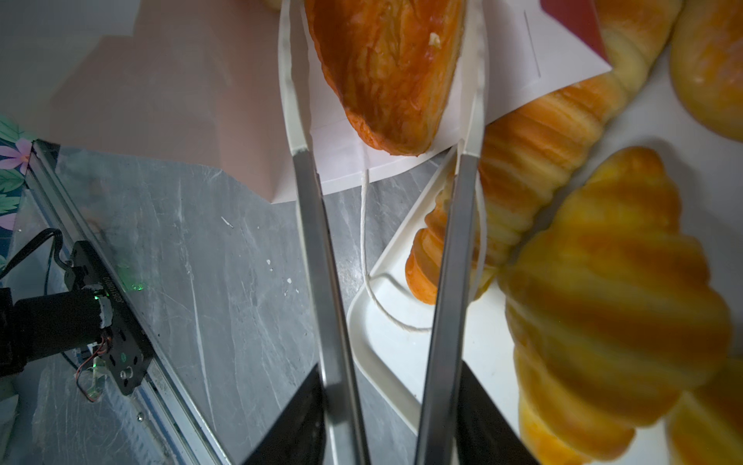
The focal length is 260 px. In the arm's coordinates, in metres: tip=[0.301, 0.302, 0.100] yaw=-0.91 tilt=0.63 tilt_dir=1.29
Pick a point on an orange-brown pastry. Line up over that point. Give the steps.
Orange-brown pastry: pixel (385, 45)
Where the gripper would land: (385, 373)
Offset right in the image ~ -0.010 m
Offset up in the image ~ 0.133 m
Image right, in the arm's axes = (cos(yaw), sin(yaw)) = (cos(-0.91), sin(-0.91)) = (0.614, -0.790)
Image up, in the arm's axes = (-sin(yaw), cos(yaw)) = (0.790, 0.614)
Move = offset right * image right + offset up * image up = -0.010 * (0.614, -0.790) + 0.133 * (0.790, 0.614) = (0.099, 0.090) m
Target = tip + move = (0.301, 0.302) + (0.099, 0.090) = (0.400, 0.392) m
Length of the move = sqrt(0.099**2 + 0.090**2) = 0.134 m
Lined up already (within 0.02 m)? 0.134 >= 0.02, so no
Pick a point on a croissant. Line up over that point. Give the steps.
Croissant: pixel (617, 317)
Where the gripper would land: (385, 373)
Offset right in the image ~ 0.078 m
Offset up in the image ~ 0.018 m
Image right, in the arm's axes = (cos(yaw), sin(yaw)) = (cos(-0.91), sin(-0.91)) = (0.614, -0.790)
Image up, in the arm's axes = (-sin(yaw), cos(yaw)) = (0.790, 0.614)
Move = offset right * image right + offset up * image up = 0.078 * (0.614, -0.790) + 0.018 * (0.790, 0.614) = (0.062, -0.051) m
Target = tip + move = (0.301, 0.302) + (0.062, -0.051) = (0.363, 0.251) m
Length of the move = sqrt(0.062**2 + (-0.051)**2) = 0.080 m
Lined up already (within 0.02 m)? 0.080 >= 0.02, so no
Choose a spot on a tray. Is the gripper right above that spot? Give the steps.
Tray: pixel (690, 141)
Where the gripper would land: (385, 373)
Offset right in the image ~ 0.122 m
Offset up in the image ~ 0.087 m
Image right, in the arm's axes = (cos(yaw), sin(yaw)) = (cos(-0.91), sin(-0.91)) = (0.614, -0.790)
Image up, in the arm's axes = (-sin(yaw), cos(yaw)) = (0.790, 0.614)
Move = offset right * image right + offset up * image up = 0.122 * (0.614, -0.790) + 0.087 * (0.790, 0.614) = (0.144, -0.043) m
Target = tip + move = (0.301, 0.302) + (0.144, -0.043) = (0.445, 0.259) m
Length of the move = sqrt(0.144**2 + (-0.043)**2) = 0.150 m
Lined up (within 0.02 m)? 0.150 >= 0.02, so no
